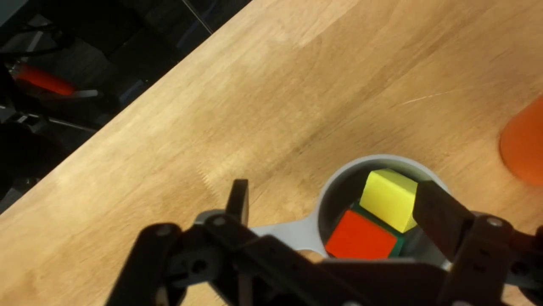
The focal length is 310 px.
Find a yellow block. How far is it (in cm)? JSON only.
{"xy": [387, 200], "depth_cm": 20.2}
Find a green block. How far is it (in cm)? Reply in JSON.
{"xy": [357, 208], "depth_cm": 22.3}
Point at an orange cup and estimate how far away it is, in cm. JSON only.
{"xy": [521, 141], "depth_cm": 20.1}
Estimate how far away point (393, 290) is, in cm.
8.4
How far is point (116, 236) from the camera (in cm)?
30.1
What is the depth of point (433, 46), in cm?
25.8
